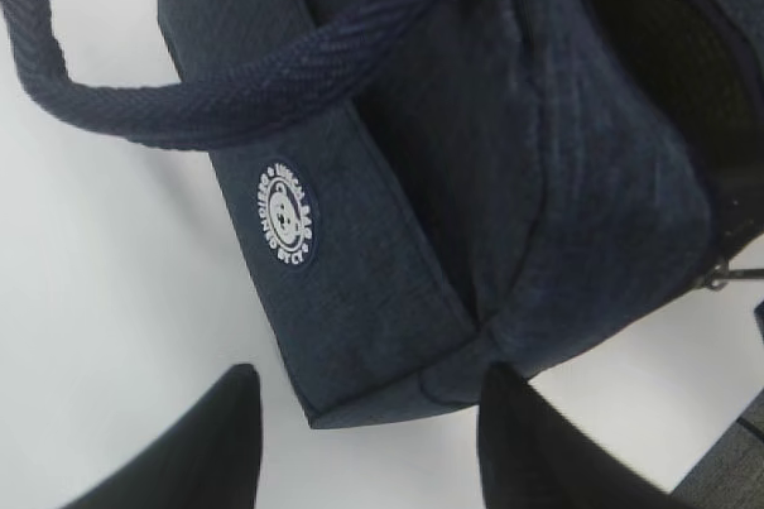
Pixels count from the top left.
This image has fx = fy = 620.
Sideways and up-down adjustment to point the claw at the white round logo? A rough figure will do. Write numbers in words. Left twenty-eight millimetres, up eleven millimetres.
